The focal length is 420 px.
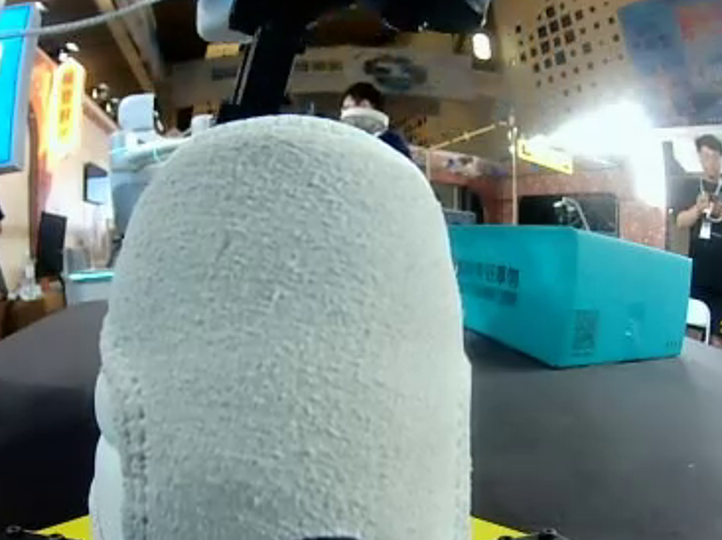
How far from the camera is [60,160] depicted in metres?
3.924

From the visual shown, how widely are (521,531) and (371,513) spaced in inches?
5.62

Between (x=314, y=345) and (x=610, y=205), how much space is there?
632.1cm

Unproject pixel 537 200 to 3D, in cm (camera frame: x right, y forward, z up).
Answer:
(280.8, 615.0, 120.8)

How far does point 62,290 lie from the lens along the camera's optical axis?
155.9 cm

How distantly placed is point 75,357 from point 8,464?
22.2 centimetres

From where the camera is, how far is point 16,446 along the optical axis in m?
0.164

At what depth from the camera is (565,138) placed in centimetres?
556.5

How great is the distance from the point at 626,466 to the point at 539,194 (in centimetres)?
658.3

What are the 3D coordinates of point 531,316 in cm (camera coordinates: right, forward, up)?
(18.9, 43.0, -4.2)

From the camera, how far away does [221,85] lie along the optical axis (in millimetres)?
6069

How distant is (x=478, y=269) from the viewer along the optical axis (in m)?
0.534

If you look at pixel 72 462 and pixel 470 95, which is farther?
pixel 470 95

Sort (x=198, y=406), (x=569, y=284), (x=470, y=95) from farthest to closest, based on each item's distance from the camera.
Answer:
(x=470, y=95)
(x=569, y=284)
(x=198, y=406)

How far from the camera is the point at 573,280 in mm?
379

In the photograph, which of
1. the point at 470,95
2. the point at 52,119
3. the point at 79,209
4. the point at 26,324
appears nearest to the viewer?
the point at 26,324

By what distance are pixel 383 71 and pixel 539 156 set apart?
8.856ft

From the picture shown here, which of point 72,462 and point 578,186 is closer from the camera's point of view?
point 72,462

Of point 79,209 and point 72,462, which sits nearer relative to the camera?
point 72,462

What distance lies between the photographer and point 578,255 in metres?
0.376

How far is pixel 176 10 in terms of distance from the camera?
5.077m

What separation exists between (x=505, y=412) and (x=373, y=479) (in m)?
0.260

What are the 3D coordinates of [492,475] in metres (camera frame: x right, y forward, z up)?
(0.073, 0.189, -0.101)
